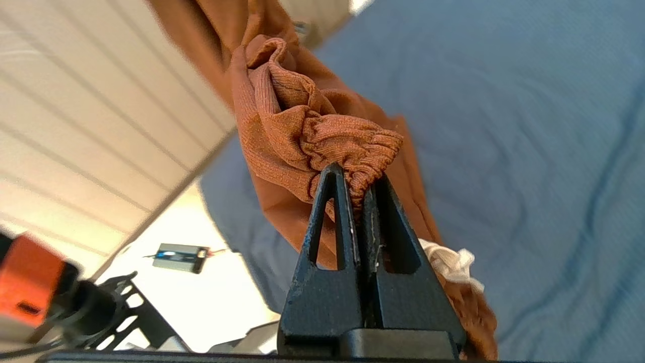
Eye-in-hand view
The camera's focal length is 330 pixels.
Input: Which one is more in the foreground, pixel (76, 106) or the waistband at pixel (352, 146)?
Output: The waistband at pixel (352, 146).
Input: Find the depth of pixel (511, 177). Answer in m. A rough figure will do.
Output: 0.48 m.
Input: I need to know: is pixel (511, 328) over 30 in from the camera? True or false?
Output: False.
